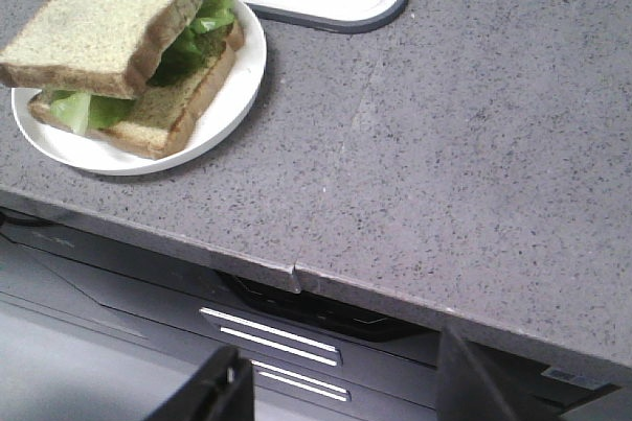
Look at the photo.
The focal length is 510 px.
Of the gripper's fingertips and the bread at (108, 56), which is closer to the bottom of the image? The gripper's fingertips are closer to the bottom edge than the bread at (108, 56).
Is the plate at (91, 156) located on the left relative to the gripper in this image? Yep.
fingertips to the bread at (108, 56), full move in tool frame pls Shift 137 millimeters left, 64 millimeters up and 226 millimeters forward.
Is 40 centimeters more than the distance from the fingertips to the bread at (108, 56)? Yep.
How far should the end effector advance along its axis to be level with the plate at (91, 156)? 254 millimeters along the approach axis.
